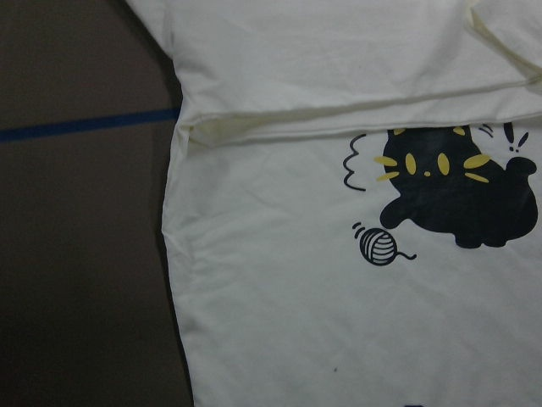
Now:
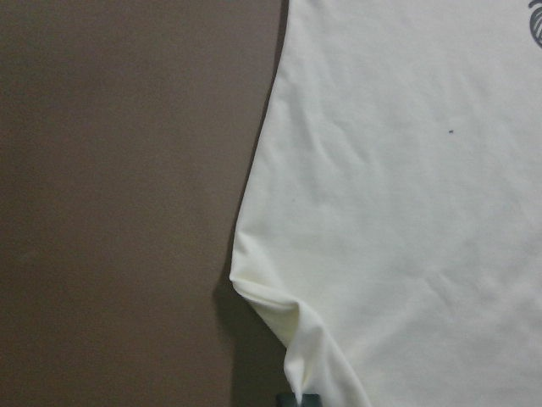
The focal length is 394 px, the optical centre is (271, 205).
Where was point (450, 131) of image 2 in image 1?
[335, 370]
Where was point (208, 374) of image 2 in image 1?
out of view
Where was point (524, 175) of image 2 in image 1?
[399, 378]
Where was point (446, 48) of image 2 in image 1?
[308, 304]
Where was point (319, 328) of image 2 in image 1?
out of view
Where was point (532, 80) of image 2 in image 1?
[377, 301]
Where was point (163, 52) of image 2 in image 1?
out of view
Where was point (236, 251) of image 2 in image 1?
out of view
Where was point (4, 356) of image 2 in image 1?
out of view
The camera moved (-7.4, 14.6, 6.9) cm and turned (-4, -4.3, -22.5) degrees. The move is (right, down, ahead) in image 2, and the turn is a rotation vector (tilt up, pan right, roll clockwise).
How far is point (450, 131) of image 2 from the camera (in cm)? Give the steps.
Same point in image 1: (335, 370)
Lens distortion: small
Corrected for the turn = (335, 370) rotated by (4, 4.3, 22.5) degrees = (301, 358)
Disparity in y = 358 - 131 = 227 px
Pixels from centre = 358 - 205 = 153 px
Depth = (focal length × move down - pixels from centre × move ahead) / disparity = (394 × 14.6 - 153 × 6.9) / 227 = (5752.4 - 1055.7) / 227 = 4696.7 / 227 = 20.7 cm
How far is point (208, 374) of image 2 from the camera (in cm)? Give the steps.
Same point in image 1: out of view, so can't triangulate
Depth by eye ≈ 17.0 cm
